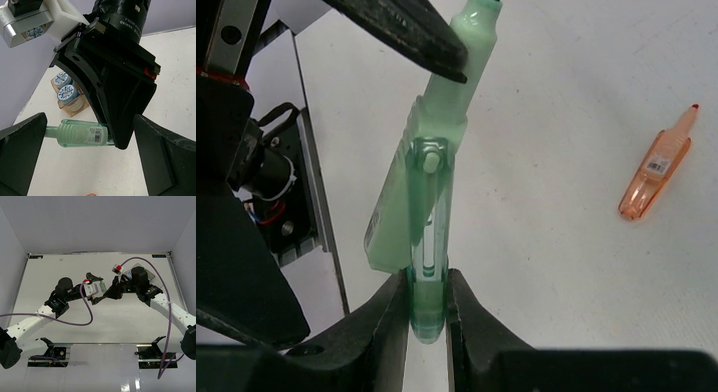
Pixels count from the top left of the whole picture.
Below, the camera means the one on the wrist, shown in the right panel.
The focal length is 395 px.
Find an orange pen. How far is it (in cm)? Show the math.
Pixel: (655, 177)
Edges: (624, 217), (697, 103)
Apparent size = √((697 - 624)² + (217 - 103)²) = 135 px
Real size ≈ 11.9 cm
Distance = focal length × real size / apparent size = 395 × 11.9 / 135 = 34.8 cm
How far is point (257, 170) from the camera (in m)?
0.47
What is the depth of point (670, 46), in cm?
36.9
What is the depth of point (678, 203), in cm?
32.4
